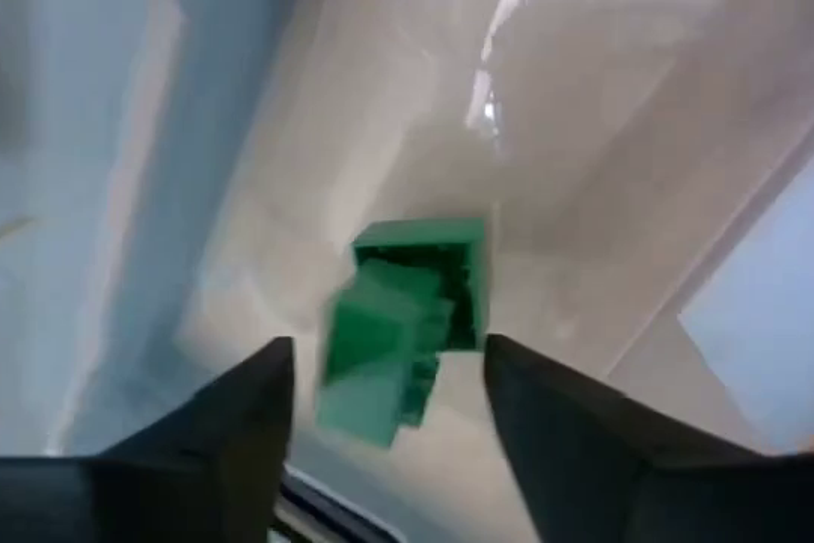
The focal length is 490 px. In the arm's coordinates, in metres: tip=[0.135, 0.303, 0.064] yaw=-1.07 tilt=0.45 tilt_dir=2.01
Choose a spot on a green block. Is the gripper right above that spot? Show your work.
Green block: pixel (401, 326)
Where the gripper would land: (388, 361)
Gap right in the picture ≈ 0.004 m
Gap up in the picture ≈ 0.011 m
Picture right, in the arm's axes = (cos(yaw), sin(yaw)) = (cos(-1.07), sin(-1.07)) = (0.480, -0.877)
Picture up, in the arm's axes = (-sin(yaw), cos(yaw)) = (0.877, 0.480)
Move = gap right × picture right + gap up × picture up = 0.004 × (0.480, -0.877) + 0.011 × (0.877, 0.480) = (0.012, 0.002) m
New position = tip + move = (0.135, 0.303) + (0.012, 0.002) = (0.147, 0.305) m
Distance to move = √(0.012² + 0.002²) = 0.012 m
Lined up (within 0.02 m)? 0.012 < 0.02, so yes
